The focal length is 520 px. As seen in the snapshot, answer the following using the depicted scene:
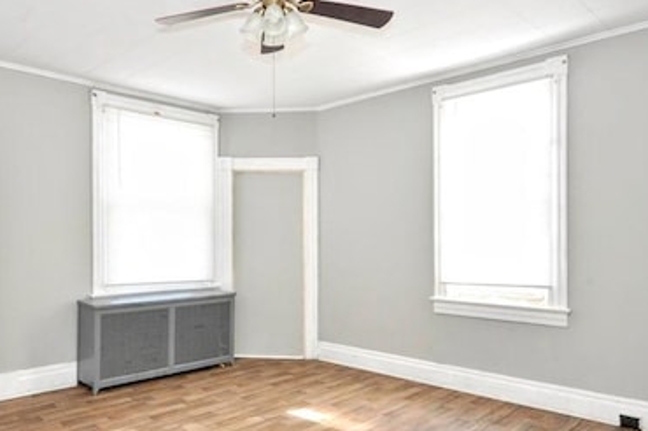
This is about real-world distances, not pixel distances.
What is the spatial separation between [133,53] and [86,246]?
5.73 feet

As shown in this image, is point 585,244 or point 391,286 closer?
point 585,244

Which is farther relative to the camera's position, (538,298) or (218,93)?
(218,93)

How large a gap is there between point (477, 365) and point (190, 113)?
358cm

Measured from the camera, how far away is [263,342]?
215 inches

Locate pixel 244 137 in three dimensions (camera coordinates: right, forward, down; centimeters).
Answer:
(-89, 559, -84)

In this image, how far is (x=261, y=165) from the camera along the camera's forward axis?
558 centimetres

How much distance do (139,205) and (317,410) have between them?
2.53 metres

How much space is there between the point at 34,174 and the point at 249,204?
221 cm

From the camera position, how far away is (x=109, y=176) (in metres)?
4.60

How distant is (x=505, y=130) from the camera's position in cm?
442

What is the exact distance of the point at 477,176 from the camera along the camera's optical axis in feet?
14.9

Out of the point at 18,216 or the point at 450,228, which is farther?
the point at 450,228

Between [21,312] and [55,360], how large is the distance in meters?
0.51

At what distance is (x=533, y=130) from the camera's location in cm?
428

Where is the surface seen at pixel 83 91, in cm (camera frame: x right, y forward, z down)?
(-216, 443, -110)

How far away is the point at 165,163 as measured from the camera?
5.05m

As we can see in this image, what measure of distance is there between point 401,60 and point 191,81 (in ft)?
5.89

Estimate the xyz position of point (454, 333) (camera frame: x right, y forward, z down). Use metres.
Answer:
(1.08, 4.59, 1.02)

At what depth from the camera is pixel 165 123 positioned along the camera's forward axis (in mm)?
5056

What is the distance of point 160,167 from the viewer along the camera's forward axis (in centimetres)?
500
